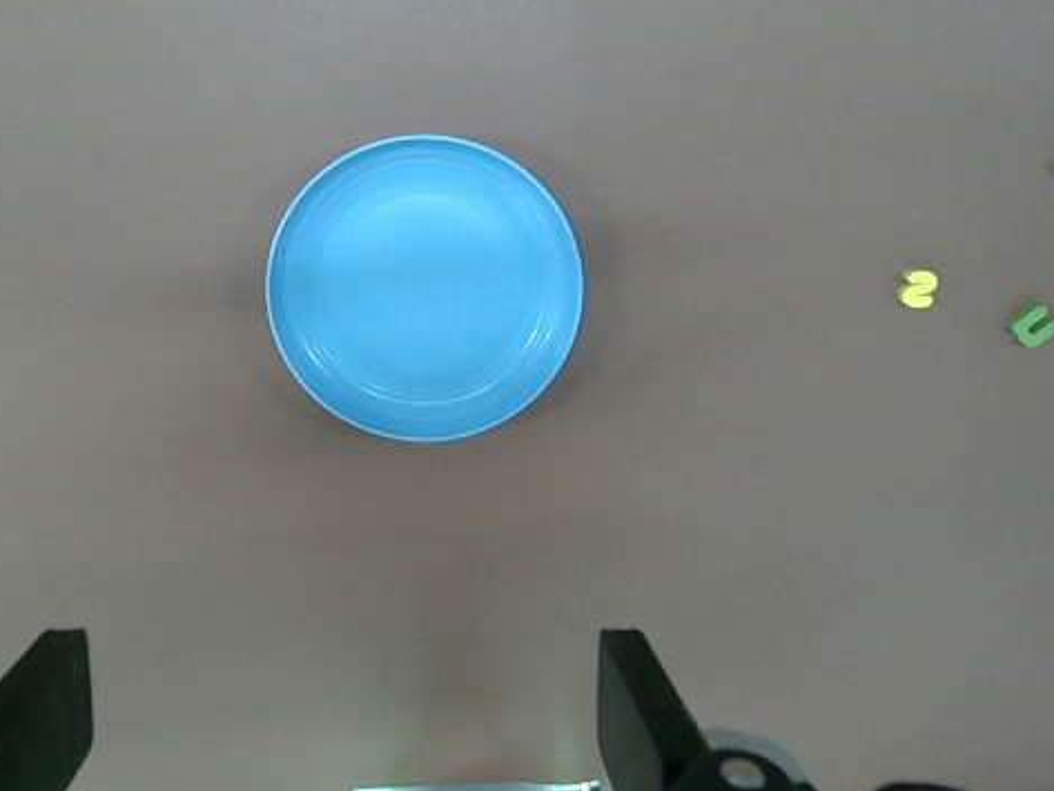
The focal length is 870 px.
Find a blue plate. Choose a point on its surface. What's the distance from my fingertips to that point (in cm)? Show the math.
Where the fingertips would meet: at (347, 648), depth ≈ 16.4 cm
Blue plate: at (426, 268), depth ≈ 55.2 cm
Ahead = object depth - fingertip depth = 55.2 - 16.4 = 38.8 cm
Right of the fingertips ≈ 2.6 cm
Down from the fingertips ≈ -9.6 cm
Straight-line distance = √(ahead² + right² + down²) = √(38.8² + 2.6² + (-9.6)²) = 40.1 cm
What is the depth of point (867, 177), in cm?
53.4
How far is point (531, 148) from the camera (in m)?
0.536
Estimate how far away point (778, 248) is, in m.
0.548
